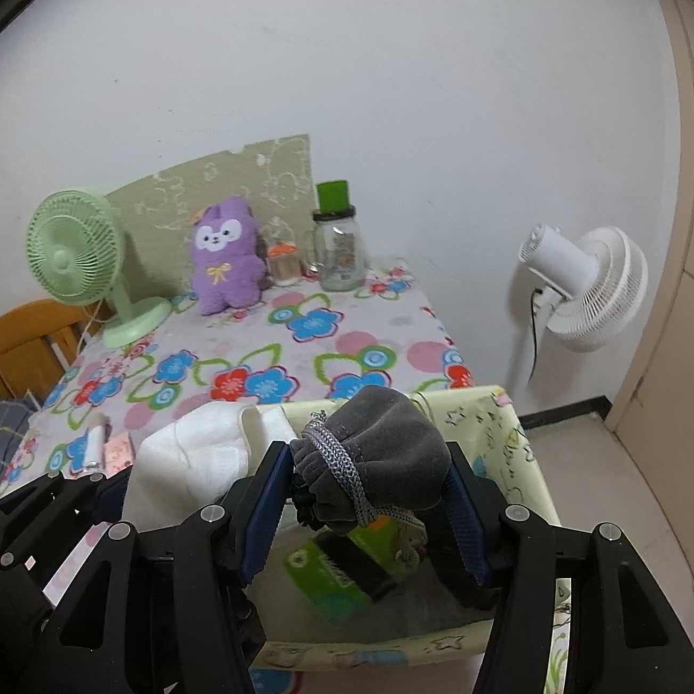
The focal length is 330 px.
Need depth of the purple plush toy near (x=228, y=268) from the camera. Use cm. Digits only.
51.3
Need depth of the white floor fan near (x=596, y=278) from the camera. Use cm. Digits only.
51.0
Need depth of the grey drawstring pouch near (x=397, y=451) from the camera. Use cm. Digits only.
10.8
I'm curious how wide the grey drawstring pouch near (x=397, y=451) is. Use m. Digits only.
0.049
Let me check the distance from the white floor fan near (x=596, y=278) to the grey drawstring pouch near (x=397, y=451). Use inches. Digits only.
24.8
